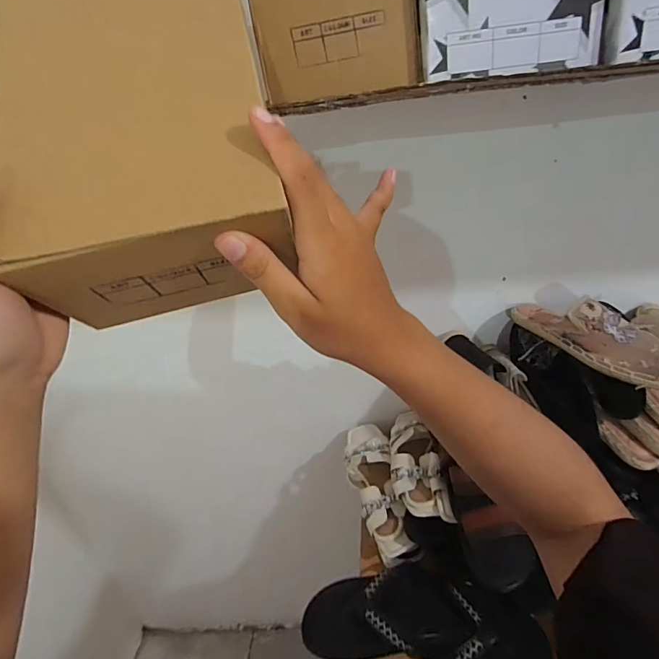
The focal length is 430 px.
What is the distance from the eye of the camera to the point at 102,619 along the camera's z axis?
1.33 meters

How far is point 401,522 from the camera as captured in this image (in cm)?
76.7

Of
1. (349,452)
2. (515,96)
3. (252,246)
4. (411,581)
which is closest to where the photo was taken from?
(252,246)

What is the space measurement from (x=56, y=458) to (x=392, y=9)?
4.365ft

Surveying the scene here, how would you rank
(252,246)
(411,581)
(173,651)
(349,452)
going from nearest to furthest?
(252,246), (411,581), (349,452), (173,651)

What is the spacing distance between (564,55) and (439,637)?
0.73 metres

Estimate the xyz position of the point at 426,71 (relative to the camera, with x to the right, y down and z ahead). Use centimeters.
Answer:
(8.5, -22.6, 34.7)

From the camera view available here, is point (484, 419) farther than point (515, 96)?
No

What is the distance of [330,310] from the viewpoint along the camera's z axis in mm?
232

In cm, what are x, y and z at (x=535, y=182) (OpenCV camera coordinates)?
(34.6, -24.7, 67.1)

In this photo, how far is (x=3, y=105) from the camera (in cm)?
22.2

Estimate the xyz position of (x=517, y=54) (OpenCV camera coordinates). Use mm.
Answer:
(159, -233, 330)

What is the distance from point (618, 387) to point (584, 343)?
0.07 metres

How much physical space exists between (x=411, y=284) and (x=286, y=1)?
50.4 cm

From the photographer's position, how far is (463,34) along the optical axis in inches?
12.90

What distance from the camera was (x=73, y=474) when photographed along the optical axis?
127.7cm

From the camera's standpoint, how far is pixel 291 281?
0.751ft

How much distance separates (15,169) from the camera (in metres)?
0.21

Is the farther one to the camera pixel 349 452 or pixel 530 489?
pixel 349 452

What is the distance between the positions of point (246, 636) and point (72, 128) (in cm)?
160.4

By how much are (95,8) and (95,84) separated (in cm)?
5.6

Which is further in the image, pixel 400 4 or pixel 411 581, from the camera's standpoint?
pixel 411 581

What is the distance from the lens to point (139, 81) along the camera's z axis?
0.26m
